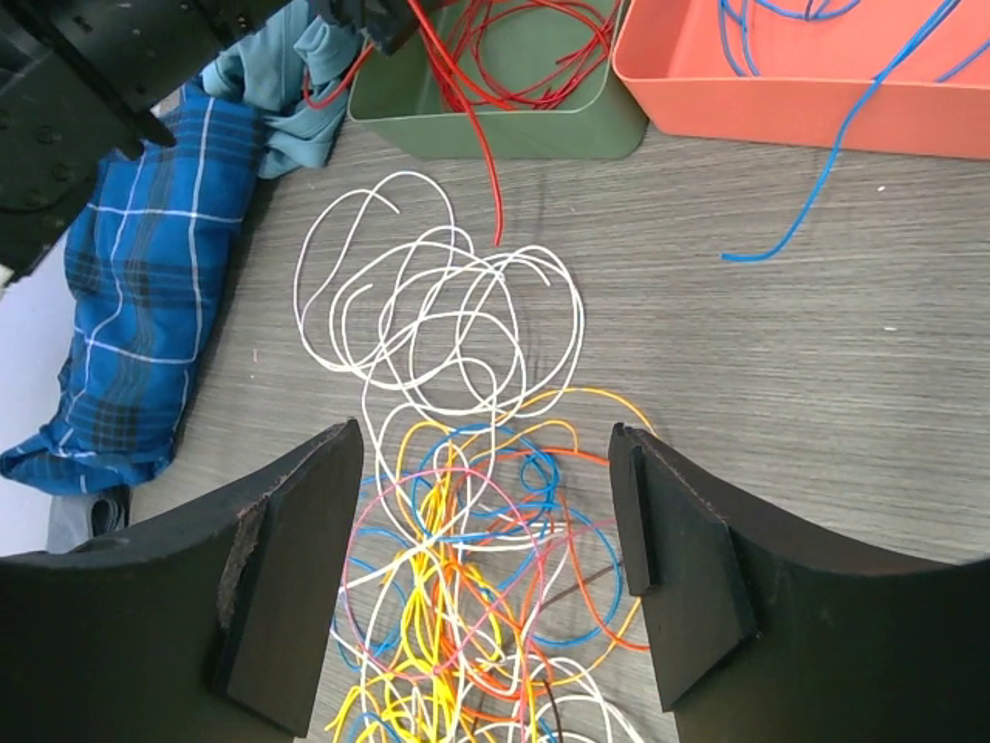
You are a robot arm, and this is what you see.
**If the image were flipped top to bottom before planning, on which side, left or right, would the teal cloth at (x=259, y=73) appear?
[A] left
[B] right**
A

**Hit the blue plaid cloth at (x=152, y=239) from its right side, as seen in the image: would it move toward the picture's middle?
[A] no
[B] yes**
A

